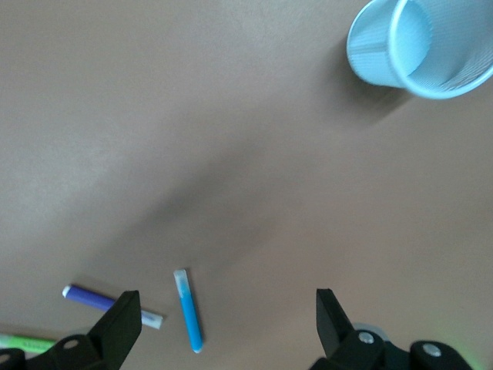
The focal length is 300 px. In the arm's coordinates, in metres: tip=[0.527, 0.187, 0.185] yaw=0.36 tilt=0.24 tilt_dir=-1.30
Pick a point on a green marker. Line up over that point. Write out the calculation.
Green marker: pixel (23, 341)
Going straight down, the gripper lands at: (240, 180)
Error right in the picture ≈ -0.312 m
Error up in the picture ≈ -0.234 m
Picture right, in the arm's axes = (cos(yaw), sin(yaw)) = (cos(0.36), sin(0.36)) = (0.936, 0.352)
Picture up, in the arm's axes = (-sin(yaw), cos(yaw)) = (-0.352, 0.936)
Move = error right · picture right + error up · picture up = -0.312 · (0.936, 0.352) + (-0.234) · (-0.352, 0.936) = (-0.210, -0.329) m
Target = tip + move = (0.527, 0.187) + (-0.210, -0.329) = (0.317, -0.142) m
Distance to move = √((-0.210)² + (-0.329)²) = 0.390 m
Lined up before moving (within 0.02 m)? 0.390 ≥ 0.02, so no
